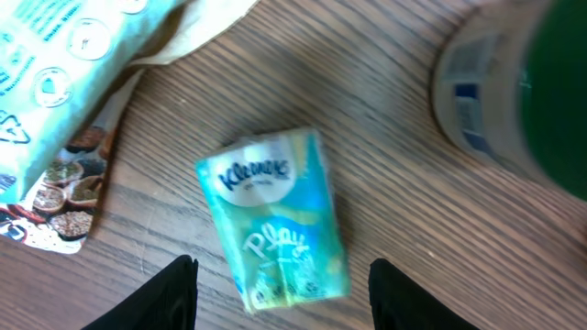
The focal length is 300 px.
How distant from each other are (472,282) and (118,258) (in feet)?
0.624

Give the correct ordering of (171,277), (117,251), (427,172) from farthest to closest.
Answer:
1. (117,251)
2. (427,172)
3. (171,277)

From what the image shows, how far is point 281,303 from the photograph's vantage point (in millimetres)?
133

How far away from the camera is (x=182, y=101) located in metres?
0.143

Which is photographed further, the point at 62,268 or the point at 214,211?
the point at 62,268

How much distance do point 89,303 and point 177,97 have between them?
0.450 feet

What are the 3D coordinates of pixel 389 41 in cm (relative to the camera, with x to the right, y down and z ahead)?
(4.3, -5.3, 12.8)

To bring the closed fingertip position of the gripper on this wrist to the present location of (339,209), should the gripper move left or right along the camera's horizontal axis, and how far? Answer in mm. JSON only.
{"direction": "right", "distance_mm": 24}

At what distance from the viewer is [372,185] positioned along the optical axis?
0.469ft

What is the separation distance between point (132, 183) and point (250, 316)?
0.097 m

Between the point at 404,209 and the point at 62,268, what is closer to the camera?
the point at 404,209

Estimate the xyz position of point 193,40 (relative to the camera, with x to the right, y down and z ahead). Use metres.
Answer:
(-0.042, -0.053, 0.128)

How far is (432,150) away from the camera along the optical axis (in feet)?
0.448

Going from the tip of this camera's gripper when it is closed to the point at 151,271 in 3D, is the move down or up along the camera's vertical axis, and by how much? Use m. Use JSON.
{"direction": "down", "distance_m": 0.026}

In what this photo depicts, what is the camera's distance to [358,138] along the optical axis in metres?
0.139

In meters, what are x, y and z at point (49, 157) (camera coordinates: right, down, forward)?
(-0.082, -0.002, 0.099)

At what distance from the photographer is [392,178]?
0.141 m

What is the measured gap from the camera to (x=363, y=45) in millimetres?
129

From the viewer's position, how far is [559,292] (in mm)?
146

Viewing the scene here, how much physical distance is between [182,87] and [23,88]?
2.37 inches

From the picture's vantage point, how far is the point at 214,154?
0.400ft

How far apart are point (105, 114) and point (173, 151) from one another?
0.034 metres

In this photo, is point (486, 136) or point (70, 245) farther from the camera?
point (70, 245)

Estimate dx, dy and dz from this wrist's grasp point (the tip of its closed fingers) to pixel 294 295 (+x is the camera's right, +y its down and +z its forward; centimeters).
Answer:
(0.2, 2.4, 3.7)

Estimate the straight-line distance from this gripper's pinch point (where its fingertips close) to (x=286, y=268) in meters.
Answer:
0.036

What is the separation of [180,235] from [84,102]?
8.5 cm

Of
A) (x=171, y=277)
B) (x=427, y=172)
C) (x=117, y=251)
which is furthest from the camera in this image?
(x=117, y=251)
